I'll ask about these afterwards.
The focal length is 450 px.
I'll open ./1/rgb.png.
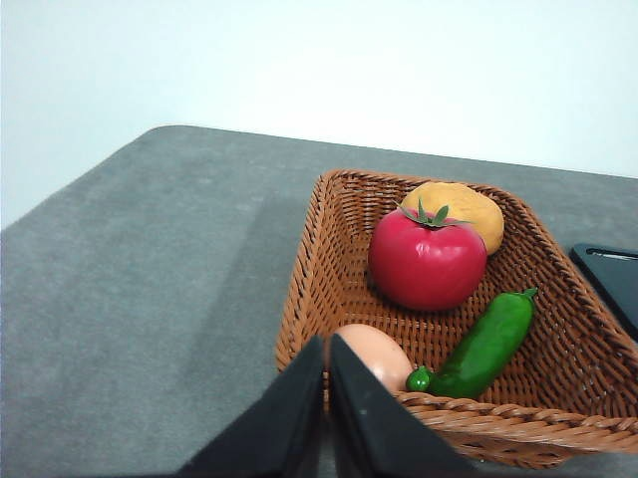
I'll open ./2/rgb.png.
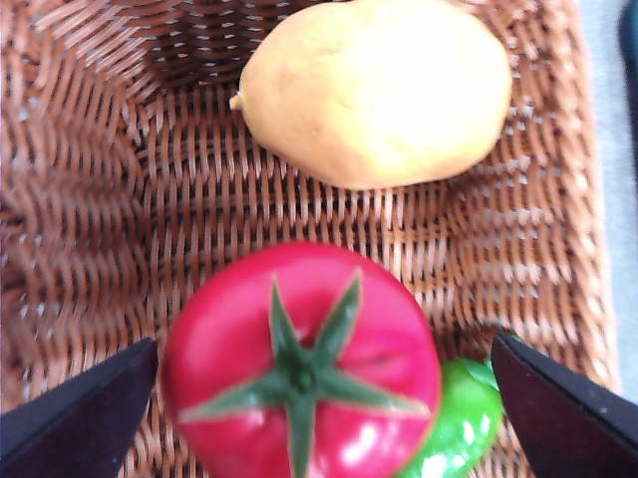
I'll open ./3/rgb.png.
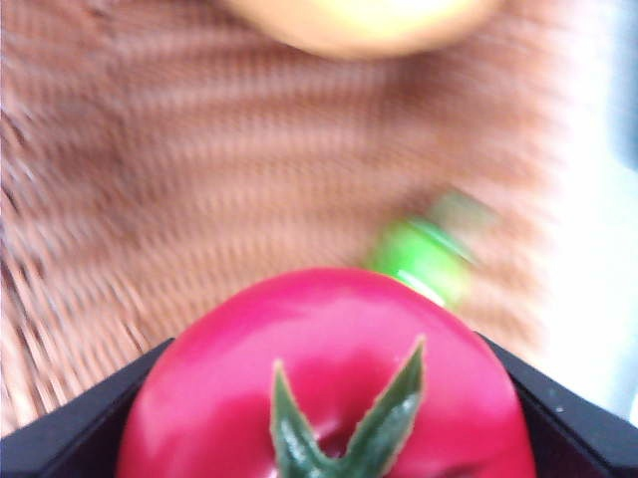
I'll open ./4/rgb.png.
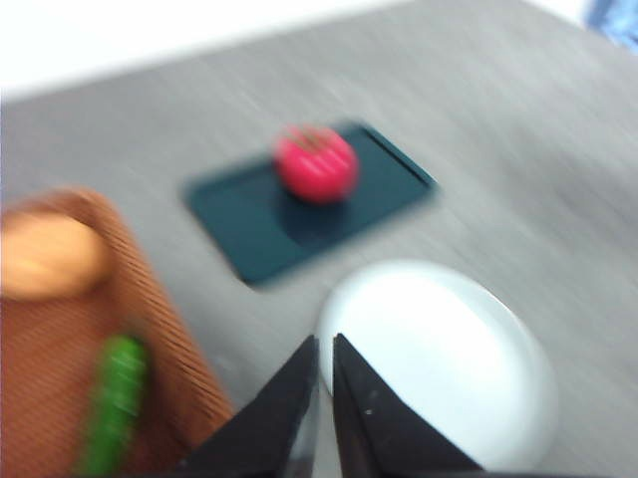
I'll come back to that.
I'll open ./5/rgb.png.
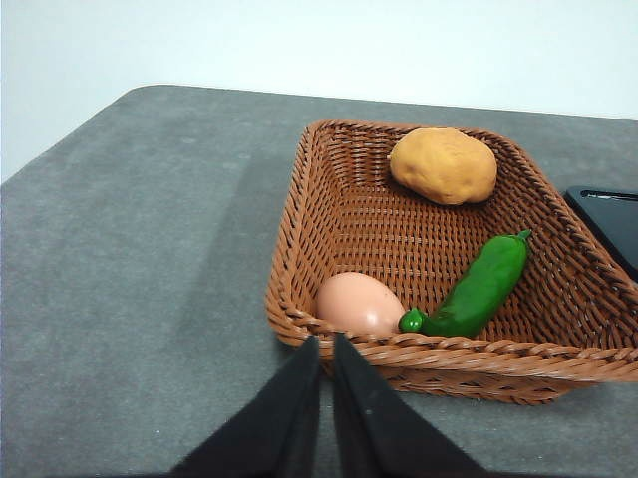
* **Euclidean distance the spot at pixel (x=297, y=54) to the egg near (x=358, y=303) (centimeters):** 54.4
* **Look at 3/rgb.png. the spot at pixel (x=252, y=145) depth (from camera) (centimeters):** 18.9
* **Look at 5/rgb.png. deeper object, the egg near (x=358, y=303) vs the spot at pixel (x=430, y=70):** spot at pixel (x=430, y=70)
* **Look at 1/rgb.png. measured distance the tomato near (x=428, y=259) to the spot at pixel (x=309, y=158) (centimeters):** 40.1
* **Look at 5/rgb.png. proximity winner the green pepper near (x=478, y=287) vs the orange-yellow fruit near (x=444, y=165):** green pepper
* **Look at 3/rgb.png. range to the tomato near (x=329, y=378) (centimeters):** 7.1
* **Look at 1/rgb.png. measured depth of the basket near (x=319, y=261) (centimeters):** 31.5
